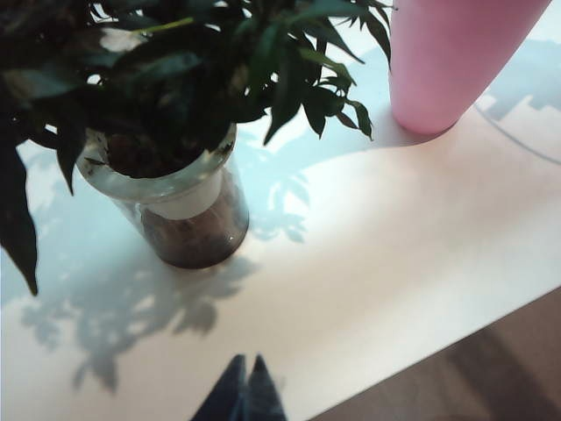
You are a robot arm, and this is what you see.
How far into the scene is pixel (203,374), counting from the camera? Give it in centimeters.
32.8 cm
I'm wondering how far pixel (371,237) is from pixel (252,358). Give it in centimeters.
15.4 cm
i need the depth for pixel (241,262)
Give it in centimeters.
37.3 cm
Pixel (371,237) — depth? Give it in centimeters.
38.1 cm
Estimate the camera's range to pixel (268,366). Give it in centimeters.
33.0 cm
Depth reading at pixel (252,358)? Give it in centimeters.
33.3 cm
How far into the scene is pixel (450,66), counting from the camera? Give it in centimeters.
32.0 cm
